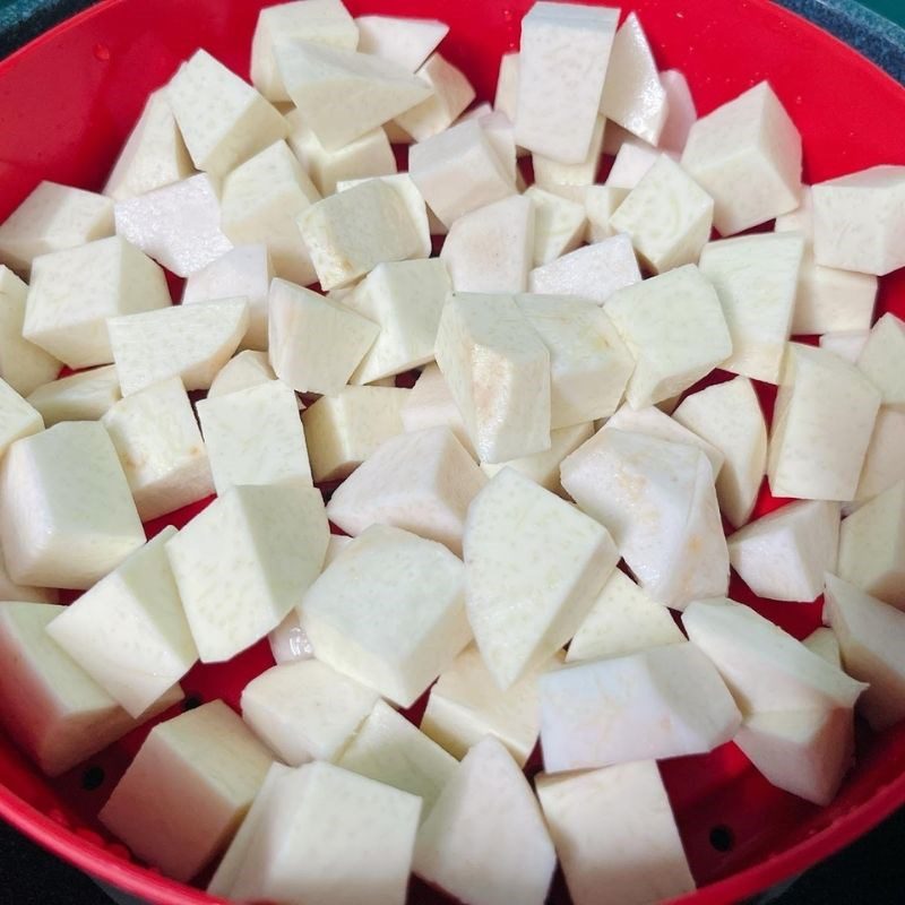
For my lab report, what is the width of the white taro cube at 528,572?

26 mm

Can u tell how long the white taro cube at 528,572 is

38 mm

Report the depth value at the white taro cube at 528,572.

269 mm

